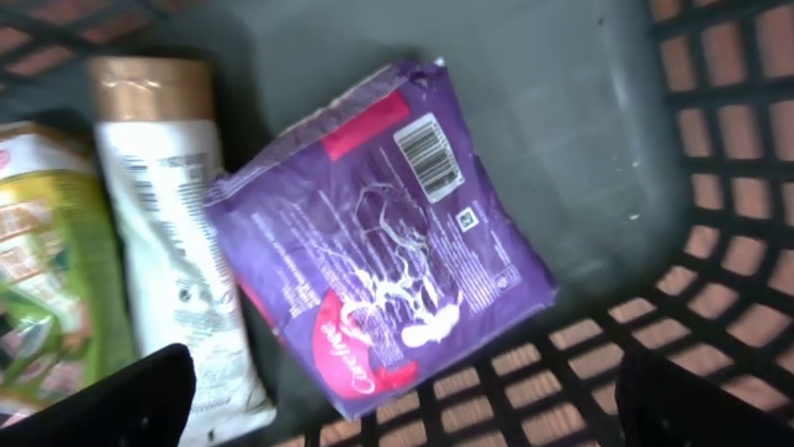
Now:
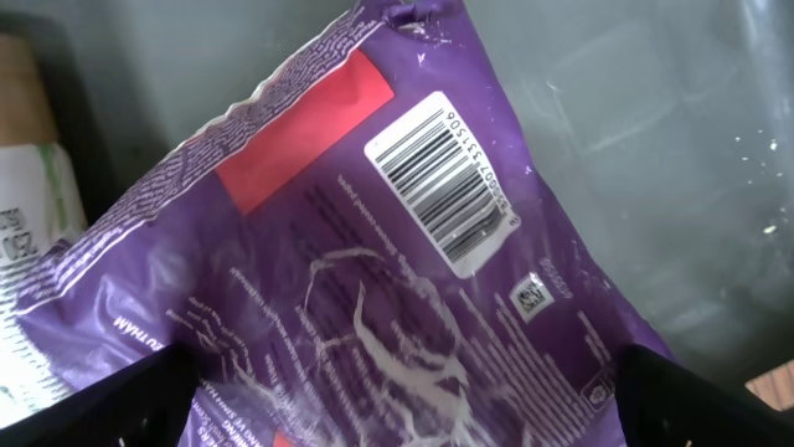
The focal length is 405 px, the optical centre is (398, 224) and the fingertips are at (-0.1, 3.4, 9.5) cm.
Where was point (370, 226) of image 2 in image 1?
[391, 173]
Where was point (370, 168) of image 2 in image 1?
[395, 145]
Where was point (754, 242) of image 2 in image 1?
[623, 224]
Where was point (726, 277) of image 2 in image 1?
[606, 245]
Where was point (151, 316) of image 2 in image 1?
[276, 212]
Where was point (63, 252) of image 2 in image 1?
[230, 176]
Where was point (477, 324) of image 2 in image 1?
[436, 227]
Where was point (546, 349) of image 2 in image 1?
[473, 248]
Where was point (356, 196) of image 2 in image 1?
[387, 158]
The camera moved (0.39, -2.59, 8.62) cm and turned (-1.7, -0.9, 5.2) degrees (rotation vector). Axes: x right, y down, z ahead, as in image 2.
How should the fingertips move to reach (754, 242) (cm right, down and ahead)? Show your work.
Match in image 1: (623, 224)
Lens distortion: small
Corrected for the turn = (623, 224) rotated by (1.7, 0.9, -5.2) degrees = (630, 191)
Disparity in x = 630 - 754 = -124 px
Pixels from centre = 630 - 398 = 232 px
Depth = (focal length * move right - pixels from centre * move ahead) / disparity = (405 * 0.39 - 232 * 8.62) / (-124) = (157.95 - 1999.84) / (-124) = -1841.89 / (-124) = 14.9 cm
Right of the camera ≈ 13.3 cm
Down from the camera ≈ 0.7 cm
Offset = (right, down, depth) - fingertips = (13.3, 0.7, 14.9) - (-0.1, 3.4, 9.5) = (13.4, -2.7, 5.4) cm
If I closed now, would that point be between the fingertips? no
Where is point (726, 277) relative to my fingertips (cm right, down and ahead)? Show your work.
Match in image 1: (606, 245)
Lens distortion: small
Corrected for the turn = (606, 245) rotated by (1.7, 0.9, -5.2) degrees = (615, 214)
Disparity in x = 615 - 726 = -111 px
Pixels from centre = 615 - 398 = 217 px
Depth = (focal length * move right - pixels from centre * move ahead) / disparity = (405 * 0.39 - 217 * 8.62) / (-111) = (157.95 - 1870.54) / (-111) = -1712.59 / (-111) = 15.4 cm
Right of the camera ≈ 12.7 cm
Down from the camera ≈ 2.0 cm
Offset = (right, down, depth) - fingertips = (12.7, 2.0, 15.4) - (-0.1, 3.4, 9.5) = (12.8, -1.4, 5.9) cm
If I closed now, would that point be between the fingertips? no
